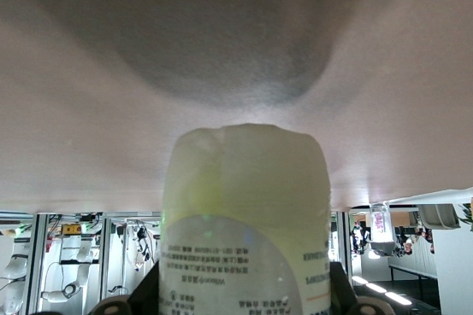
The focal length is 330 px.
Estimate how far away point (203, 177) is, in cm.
11.9
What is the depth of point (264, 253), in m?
0.112
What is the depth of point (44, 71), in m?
0.128
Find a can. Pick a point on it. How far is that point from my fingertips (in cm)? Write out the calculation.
Where the fingertips would meet: pixel (248, 284), depth ≈ 16.4 cm
Can: pixel (244, 242), depth ≈ 11.2 cm
Forward = object depth - fingertip depth = 11.2 - 16.4 = -5.2 cm
Right of the fingertips ≈ 0.2 cm
Down from the fingertips ≈ -3.4 cm
Distance = √(forward² + right² + down²) = √((-5.2)² + 0.2² + (-3.4)²) = 6.2 cm
